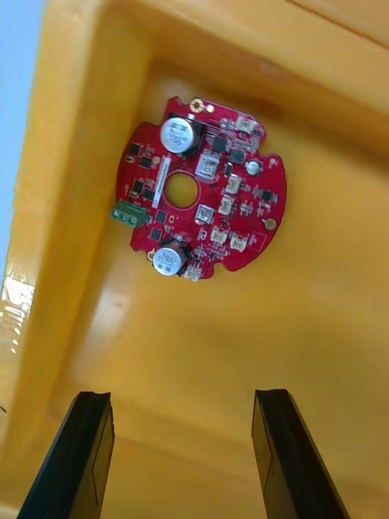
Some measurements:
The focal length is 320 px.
the round red circuit board seen at [203, 190] width (real) = 4 inches
